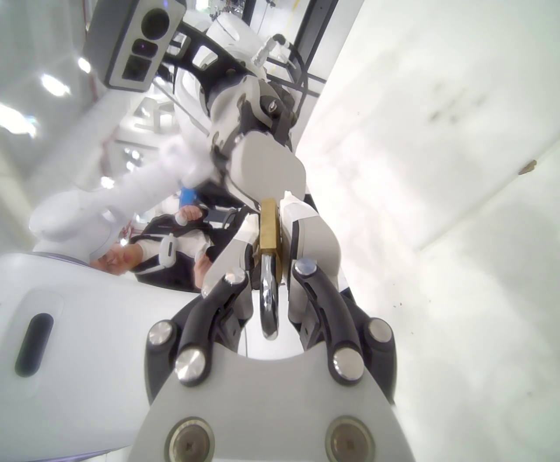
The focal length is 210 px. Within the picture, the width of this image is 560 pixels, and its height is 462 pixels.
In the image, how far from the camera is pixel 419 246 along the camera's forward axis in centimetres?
23.3

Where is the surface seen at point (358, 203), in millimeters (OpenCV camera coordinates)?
(131, -34, 334)

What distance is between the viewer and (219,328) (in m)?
0.073

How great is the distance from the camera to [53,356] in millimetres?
219

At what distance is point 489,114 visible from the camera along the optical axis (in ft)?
0.584

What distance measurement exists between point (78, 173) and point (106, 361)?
188.33 inches

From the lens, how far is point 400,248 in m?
0.256

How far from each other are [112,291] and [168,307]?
84mm

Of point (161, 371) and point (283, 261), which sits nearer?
point (161, 371)

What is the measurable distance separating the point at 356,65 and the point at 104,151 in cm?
539.1

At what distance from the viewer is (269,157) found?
0.467 ft

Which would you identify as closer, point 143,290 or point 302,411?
point 302,411

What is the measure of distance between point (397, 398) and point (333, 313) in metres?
0.268

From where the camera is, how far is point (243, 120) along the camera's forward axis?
0.151 meters

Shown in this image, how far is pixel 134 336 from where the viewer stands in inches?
11.04

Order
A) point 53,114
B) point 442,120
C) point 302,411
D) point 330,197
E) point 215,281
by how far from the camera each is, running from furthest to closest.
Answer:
1. point 53,114
2. point 330,197
3. point 442,120
4. point 215,281
5. point 302,411

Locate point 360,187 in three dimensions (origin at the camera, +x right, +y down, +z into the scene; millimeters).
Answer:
(135, -60, 334)
